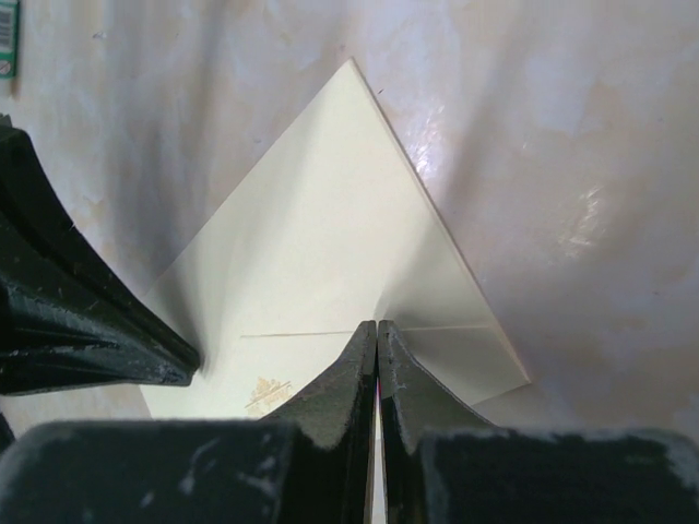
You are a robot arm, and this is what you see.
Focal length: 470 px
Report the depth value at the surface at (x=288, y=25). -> 16.2 centimetres
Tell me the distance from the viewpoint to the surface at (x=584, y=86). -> 10.4 centimetres
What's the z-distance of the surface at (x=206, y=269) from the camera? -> 21.7 centimetres
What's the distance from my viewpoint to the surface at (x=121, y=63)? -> 23.9 centimetres
